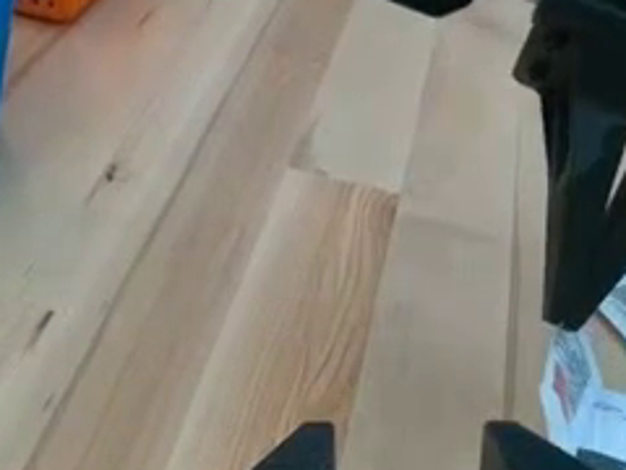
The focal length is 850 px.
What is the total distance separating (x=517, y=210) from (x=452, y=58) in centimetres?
11.9

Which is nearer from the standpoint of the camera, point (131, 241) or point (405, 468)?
point (405, 468)

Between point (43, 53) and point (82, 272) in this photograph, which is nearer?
point (82, 272)

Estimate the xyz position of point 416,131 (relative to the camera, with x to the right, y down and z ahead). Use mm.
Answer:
(45, -44, 370)

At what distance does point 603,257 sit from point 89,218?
172 millimetres

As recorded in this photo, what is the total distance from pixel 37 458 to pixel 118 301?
0.203 ft

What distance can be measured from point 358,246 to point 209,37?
15.5cm

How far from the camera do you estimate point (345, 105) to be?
37.9 centimetres

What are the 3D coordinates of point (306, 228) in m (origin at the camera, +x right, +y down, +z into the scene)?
(-0.002, -0.002, 0.309)

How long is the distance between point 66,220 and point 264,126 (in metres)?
0.10

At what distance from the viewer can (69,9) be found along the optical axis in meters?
0.39

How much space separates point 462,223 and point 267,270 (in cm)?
8.3

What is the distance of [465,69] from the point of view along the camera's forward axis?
42.2 centimetres

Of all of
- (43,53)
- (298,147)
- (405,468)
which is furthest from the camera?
(43,53)

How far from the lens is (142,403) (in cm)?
24.0

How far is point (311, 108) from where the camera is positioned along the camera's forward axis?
1.226 feet

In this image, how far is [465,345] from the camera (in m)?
0.28

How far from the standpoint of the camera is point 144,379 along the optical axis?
247mm

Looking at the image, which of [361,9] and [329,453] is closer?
[329,453]

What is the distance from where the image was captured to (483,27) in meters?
0.46

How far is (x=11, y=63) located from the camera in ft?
1.21

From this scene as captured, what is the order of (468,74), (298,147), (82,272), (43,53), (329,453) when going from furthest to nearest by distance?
(468,74) > (43,53) > (298,147) > (82,272) > (329,453)

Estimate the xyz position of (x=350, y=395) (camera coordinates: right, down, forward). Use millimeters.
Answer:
(12, 49, 252)
